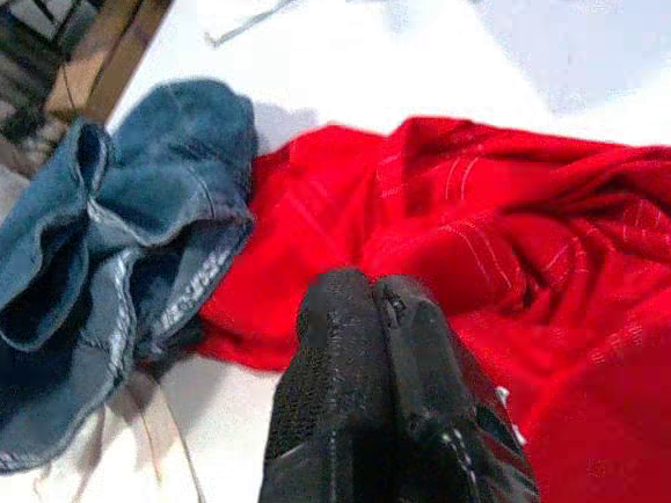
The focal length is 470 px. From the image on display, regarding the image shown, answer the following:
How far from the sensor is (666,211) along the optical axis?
177 millimetres

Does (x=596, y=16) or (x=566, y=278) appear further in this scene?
(x=596, y=16)

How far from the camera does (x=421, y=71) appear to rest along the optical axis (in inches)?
12.34

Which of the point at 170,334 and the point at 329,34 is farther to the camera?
the point at 329,34

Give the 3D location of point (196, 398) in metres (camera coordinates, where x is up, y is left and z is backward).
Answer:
(-0.093, 0.089, -0.290)

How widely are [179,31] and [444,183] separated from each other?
1.600 ft

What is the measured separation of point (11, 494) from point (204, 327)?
19.0cm

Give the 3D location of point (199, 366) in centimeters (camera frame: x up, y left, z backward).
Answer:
(-7.6, 8.9, -30.0)

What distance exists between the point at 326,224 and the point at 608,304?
0.127 meters

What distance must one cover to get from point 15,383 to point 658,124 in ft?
1.208

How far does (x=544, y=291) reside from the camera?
181 mm

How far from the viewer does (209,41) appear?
50.7cm

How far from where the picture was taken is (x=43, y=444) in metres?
0.267

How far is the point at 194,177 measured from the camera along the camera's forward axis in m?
0.249

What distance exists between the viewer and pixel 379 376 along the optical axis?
0.206ft

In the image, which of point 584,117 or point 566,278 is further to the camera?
point 584,117

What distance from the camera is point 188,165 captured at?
26.0cm

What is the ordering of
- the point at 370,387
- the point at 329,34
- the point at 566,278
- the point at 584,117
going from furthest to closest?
the point at 329,34 > the point at 584,117 > the point at 566,278 > the point at 370,387

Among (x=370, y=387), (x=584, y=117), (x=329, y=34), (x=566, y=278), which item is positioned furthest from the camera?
(x=329, y=34)

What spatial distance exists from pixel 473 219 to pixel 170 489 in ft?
0.751

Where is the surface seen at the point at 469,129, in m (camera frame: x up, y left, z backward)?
(0.059, -0.065, -0.226)

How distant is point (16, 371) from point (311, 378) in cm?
28.1

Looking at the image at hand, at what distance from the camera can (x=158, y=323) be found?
276mm
